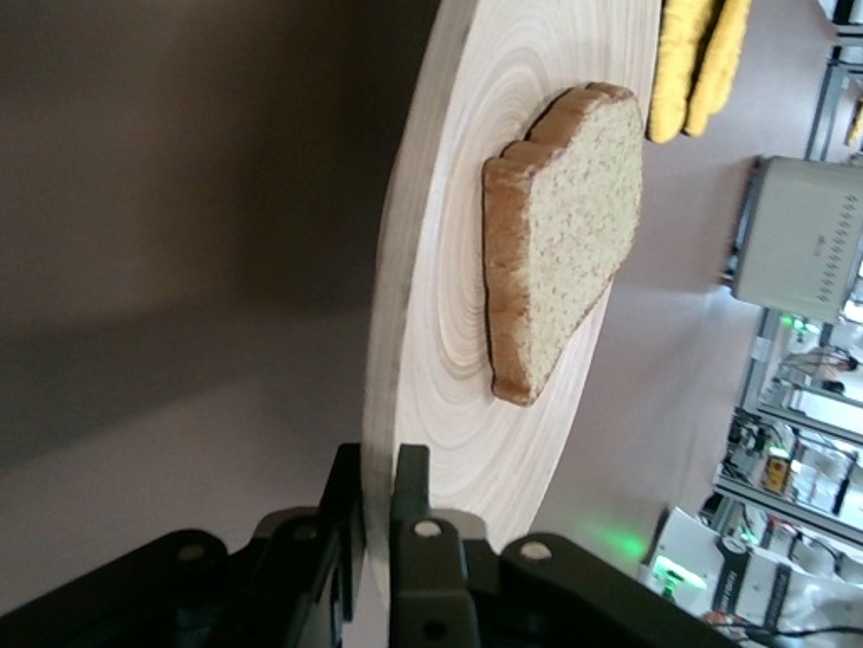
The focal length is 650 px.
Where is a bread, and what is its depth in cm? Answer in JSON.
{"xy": [566, 239], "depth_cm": 27.4}
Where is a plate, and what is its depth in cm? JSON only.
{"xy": [551, 54], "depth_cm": 25.7}
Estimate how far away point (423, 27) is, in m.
0.281
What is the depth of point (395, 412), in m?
0.134
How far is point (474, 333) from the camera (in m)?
0.255
